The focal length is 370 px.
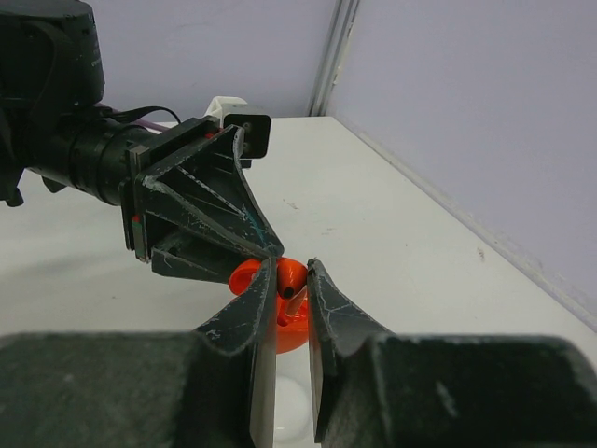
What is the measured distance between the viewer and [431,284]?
469mm

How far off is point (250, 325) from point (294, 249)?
1.232 feet

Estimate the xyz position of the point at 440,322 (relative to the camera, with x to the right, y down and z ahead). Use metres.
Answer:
(0.165, 0.113, 0.421)

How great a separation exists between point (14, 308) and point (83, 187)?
15.7cm

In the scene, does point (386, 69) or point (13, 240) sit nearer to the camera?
point (13, 240)

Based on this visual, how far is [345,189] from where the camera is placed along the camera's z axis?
59.5 cm

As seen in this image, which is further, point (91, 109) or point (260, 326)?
point (91, 109)

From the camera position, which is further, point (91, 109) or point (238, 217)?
point (91, 109)

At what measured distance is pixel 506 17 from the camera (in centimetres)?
48.8

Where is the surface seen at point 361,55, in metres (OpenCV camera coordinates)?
(0.125, -0.336, 0.717)

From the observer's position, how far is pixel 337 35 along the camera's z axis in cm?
72.8

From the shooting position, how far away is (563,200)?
476mm

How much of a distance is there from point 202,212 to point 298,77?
0.657m

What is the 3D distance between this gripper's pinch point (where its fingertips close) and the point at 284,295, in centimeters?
1.4

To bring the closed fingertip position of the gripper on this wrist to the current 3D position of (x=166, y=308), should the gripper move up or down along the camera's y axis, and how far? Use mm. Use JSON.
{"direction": "down", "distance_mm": 63}

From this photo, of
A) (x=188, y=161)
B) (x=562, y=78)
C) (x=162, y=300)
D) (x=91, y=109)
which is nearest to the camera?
(x=188, y=161)

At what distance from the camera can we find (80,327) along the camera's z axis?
0.315 meters

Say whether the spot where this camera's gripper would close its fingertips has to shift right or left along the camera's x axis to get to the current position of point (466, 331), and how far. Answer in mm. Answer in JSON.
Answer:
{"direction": "right", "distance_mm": 197}

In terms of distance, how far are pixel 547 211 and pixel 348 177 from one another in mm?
293

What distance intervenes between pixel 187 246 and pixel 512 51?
0.515 metres

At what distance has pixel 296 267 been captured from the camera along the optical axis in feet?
0.467

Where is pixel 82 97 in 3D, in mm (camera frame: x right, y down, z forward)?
(-135, -80, 226)

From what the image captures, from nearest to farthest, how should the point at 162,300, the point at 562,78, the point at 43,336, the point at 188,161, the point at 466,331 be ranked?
the point at 43,336
the point at 188,161
the point at 162,300
the point at 466,331
the point at 562,78

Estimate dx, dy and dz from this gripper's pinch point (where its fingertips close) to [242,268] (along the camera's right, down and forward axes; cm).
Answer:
(-2.6, 0.5, 3.5)

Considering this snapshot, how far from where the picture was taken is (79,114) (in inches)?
9.26

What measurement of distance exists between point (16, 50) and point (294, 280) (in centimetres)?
20.2

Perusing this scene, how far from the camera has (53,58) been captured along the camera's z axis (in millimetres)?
202
